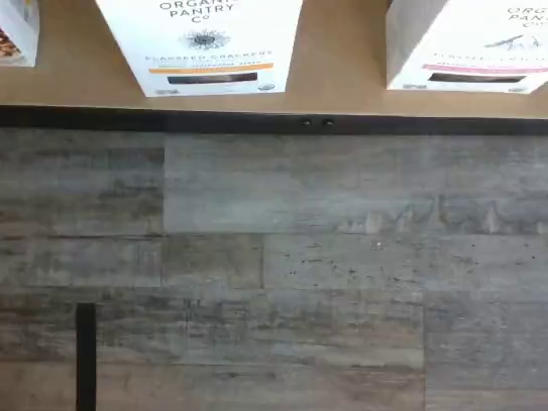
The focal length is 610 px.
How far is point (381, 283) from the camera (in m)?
0.577
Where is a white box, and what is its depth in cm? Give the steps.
Pixel: (186, 47)
Edges: (121, 48), (292, 48)
Apparent span = 292 - 121 = 171 px
Actual span: about 11.9 cm
Depth = focal length * actual span / apparent span = 610 * 11.9 / 171 = 42.5 cm
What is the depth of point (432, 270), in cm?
57.7
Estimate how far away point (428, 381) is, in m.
0.569
